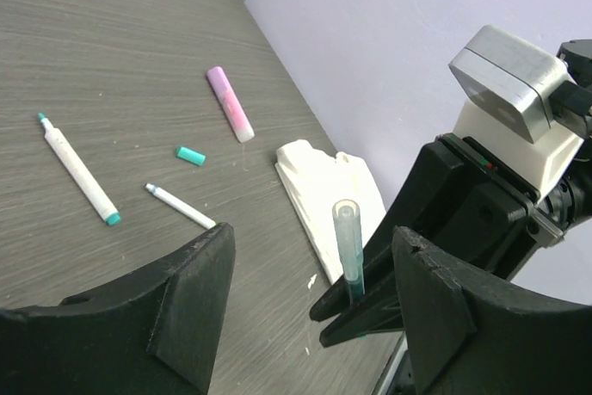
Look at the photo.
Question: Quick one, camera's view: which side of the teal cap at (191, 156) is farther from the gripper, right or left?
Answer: left

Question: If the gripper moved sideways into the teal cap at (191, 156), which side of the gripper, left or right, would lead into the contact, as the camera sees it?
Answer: left

